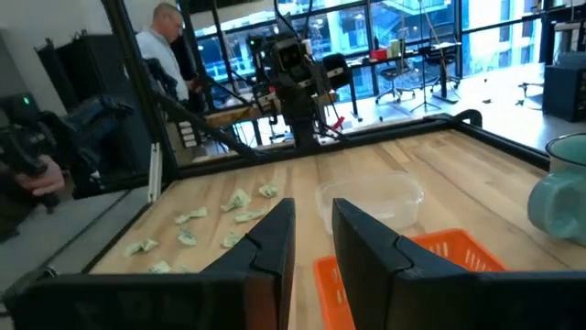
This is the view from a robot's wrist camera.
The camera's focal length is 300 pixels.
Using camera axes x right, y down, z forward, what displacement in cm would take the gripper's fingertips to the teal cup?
(25.2, 2.5, 18.5)

